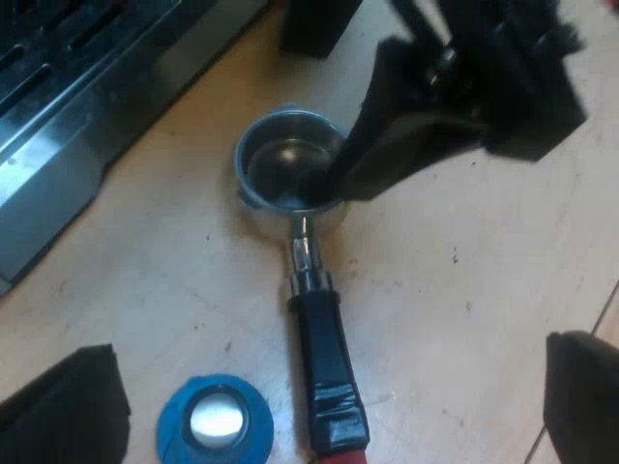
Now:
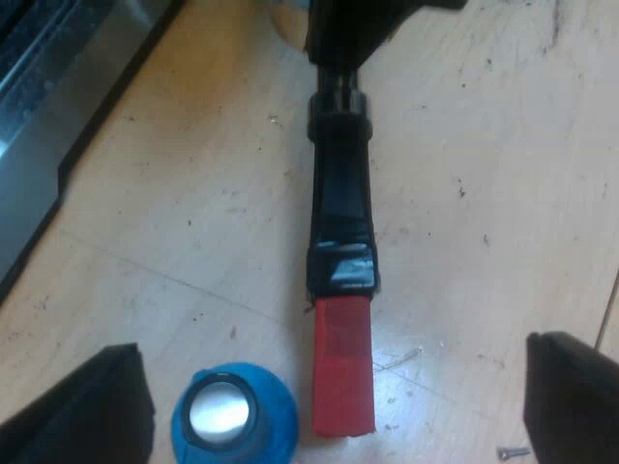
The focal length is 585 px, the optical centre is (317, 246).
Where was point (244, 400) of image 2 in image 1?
[239, 411]
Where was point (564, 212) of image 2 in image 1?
[541, 295]
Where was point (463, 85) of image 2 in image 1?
[474, 163]
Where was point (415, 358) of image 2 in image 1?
[386, 401]
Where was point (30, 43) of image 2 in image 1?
[104, 53]
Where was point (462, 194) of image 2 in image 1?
[455, 261]
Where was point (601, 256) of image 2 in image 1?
hidden
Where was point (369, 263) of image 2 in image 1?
moved
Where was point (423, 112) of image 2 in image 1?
[433, 181]
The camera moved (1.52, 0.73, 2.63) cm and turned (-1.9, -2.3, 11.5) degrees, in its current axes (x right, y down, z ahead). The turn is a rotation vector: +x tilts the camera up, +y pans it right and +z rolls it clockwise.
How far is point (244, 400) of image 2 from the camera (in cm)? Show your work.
Match in image 1: (239, 411)
Lens distortion: small
With the camera's turn undone = (239, 411) rotated by (1.9, 2.3, -11.5) degrees = (295, 400)
Disparity in x = 295 - 244 = 51 px
Pixels from centre = 295 - 317 = -22 px
Depth = (focal length * move right - pixels from centre * move ahead) / disparity = (585 * 1.52 - (-22) * 2.63) / 51 = (889.2 - (-57.86)) / 51 = 947.06 / 51 = 18.6 cm
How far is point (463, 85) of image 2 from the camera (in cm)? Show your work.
Match in image 1: (474, 163)
Lens distortion: small
With the camera's turn undone = (474, 163) rotated by (1.9, 2.3, -11.5) degrees = (478, 110)
Disparity in y = 110 - 85 = 25 px
Pixels from centre = 110 - 246 = -136 px
Depth = (focal length * move down - pixels from centre * move ahead) / disparity = (585 * 0.73 - (-136) * 2.63) / 25 = (427.05 - (-357.68)) / 25 = 784.73 / 25 = 31.4 cm
